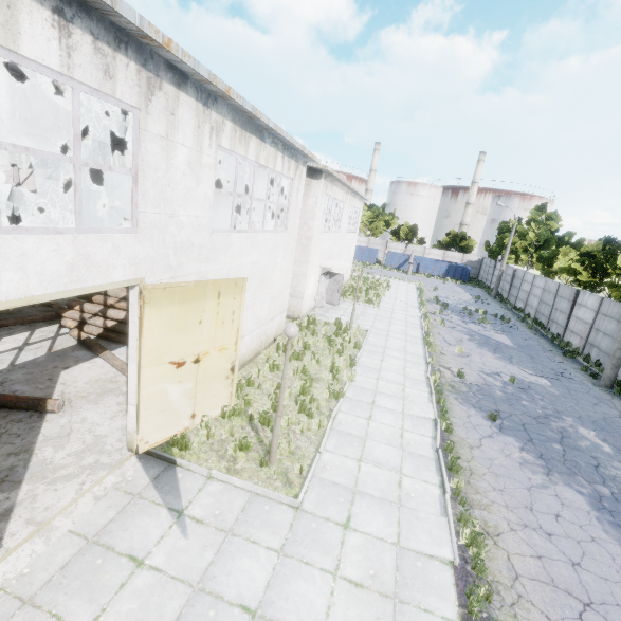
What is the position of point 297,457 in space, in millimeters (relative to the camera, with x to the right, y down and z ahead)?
(-306, 3600, 8374)

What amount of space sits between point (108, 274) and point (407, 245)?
54.0 meters

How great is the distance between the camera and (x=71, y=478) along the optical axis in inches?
265

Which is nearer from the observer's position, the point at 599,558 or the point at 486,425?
the point at 599,558

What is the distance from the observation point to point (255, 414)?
985 centimetres

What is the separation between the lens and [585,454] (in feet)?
34.0

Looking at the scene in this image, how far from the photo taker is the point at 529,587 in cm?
604

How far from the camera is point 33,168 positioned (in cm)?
1810

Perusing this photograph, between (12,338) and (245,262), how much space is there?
28.5 ft

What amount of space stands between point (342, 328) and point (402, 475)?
34.9ft

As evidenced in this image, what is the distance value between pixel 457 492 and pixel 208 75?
10.4 metres

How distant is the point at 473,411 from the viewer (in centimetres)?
1196

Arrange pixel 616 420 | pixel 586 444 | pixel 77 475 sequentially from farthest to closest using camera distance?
pixel 616 420 > pixel 586 444 > pixel 77 475

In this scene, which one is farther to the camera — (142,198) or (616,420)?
(616,420)

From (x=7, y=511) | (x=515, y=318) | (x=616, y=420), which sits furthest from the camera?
(x=515, y=318)

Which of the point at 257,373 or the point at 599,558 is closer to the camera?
the point at 599,558

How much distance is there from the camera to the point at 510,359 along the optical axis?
1810cm

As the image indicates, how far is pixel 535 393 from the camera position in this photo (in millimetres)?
14291

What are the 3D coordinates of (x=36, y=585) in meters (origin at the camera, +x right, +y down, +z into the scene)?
(-3.96, 3.97, 5.02)

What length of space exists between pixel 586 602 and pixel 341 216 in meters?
21.5

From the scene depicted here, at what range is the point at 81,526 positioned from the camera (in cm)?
596

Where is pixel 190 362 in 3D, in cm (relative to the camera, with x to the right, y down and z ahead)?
(-280, 121, 801)

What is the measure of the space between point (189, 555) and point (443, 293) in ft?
114
